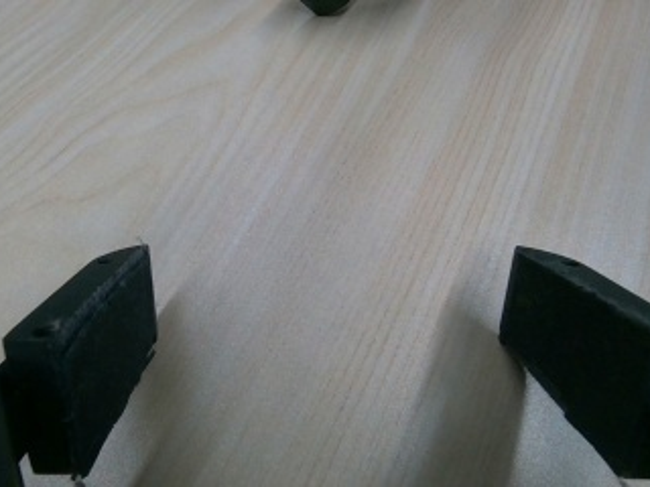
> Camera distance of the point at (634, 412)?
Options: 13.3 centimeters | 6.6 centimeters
6.6 centimeters
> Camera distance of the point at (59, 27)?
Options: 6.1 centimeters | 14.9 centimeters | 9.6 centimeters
14.9 centimeters
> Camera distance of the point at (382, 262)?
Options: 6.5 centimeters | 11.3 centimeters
11.3 centimeters
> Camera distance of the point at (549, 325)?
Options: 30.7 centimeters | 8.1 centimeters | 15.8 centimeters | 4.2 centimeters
8.1 centimeters
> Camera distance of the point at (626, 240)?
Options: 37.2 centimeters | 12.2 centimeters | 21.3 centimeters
12.2 centimeters
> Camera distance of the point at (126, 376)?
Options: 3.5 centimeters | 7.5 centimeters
7.5 centimeters
